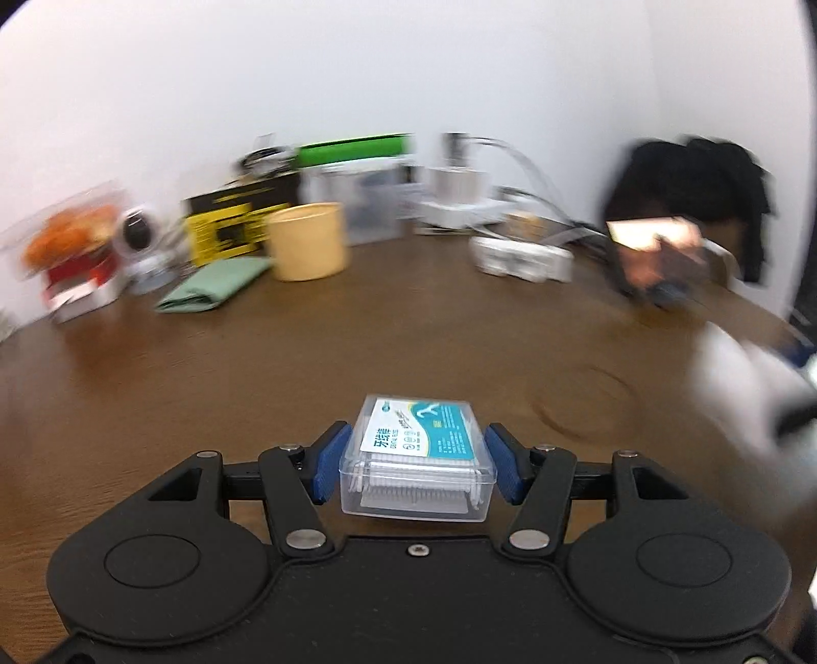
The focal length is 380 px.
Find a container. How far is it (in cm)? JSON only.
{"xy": [418, 459], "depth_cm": 12.4}
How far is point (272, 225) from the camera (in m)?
0.39
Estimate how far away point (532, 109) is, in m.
0.73
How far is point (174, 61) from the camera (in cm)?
40.0
